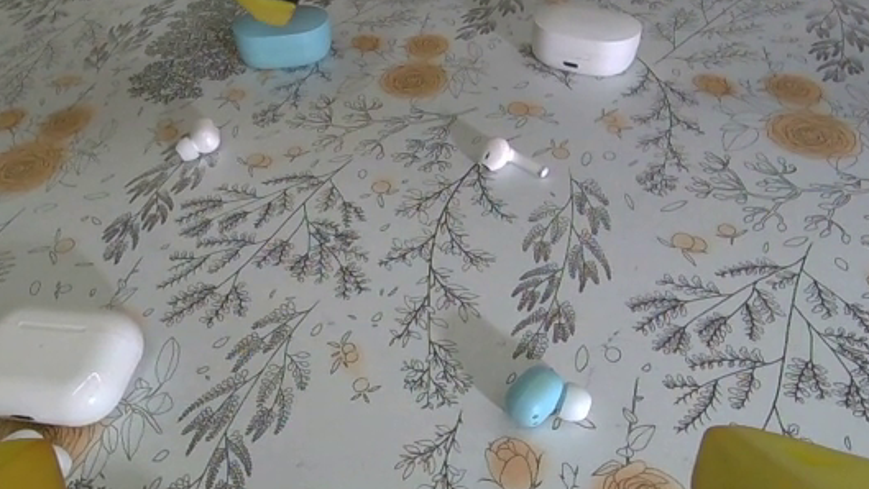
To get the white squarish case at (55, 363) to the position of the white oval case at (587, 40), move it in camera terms 22.7 cm right, 14.9 cm up and 12.6 cm forward.
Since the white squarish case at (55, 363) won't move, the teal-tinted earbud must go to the left in the image to meet it.
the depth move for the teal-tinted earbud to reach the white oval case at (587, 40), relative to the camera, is farther
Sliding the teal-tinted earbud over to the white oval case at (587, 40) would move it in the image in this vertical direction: up.
